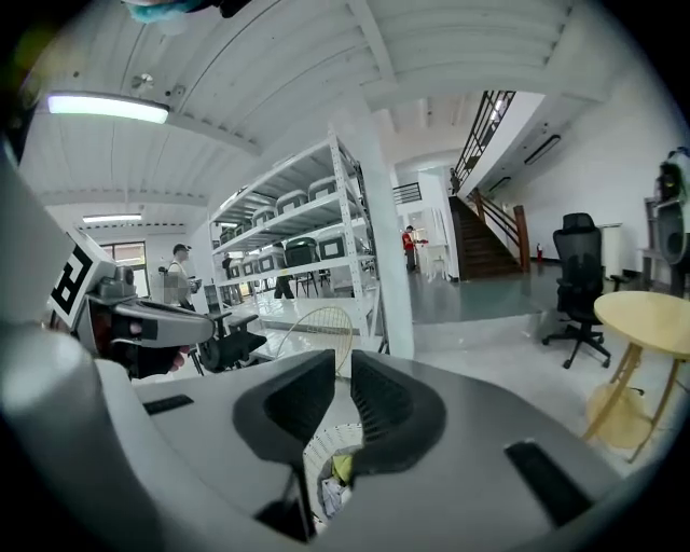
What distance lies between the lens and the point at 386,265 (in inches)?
53.95

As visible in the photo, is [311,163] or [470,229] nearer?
[311,163]

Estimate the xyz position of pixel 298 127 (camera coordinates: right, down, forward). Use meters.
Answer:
(-0.604, -1.864, 1.623)

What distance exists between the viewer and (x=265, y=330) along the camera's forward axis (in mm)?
2329

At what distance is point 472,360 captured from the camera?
1.115 meters

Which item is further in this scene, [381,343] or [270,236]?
[270,236]

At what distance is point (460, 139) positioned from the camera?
187.64 inches

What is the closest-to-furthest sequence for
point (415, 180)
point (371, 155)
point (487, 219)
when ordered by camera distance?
point (371, 155), point (487, 219), point (415, 180)

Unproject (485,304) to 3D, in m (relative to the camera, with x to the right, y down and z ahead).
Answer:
(1.594, 0.349, 1.507)

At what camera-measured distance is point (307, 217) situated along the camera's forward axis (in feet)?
4.406

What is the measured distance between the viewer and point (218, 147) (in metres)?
1.609

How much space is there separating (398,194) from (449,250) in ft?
16.450

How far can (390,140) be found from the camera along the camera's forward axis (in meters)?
5.881

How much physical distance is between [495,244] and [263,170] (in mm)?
5078

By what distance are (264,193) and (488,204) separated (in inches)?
216.85

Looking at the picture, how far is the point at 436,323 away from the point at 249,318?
1.676m

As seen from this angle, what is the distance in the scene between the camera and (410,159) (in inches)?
244.42
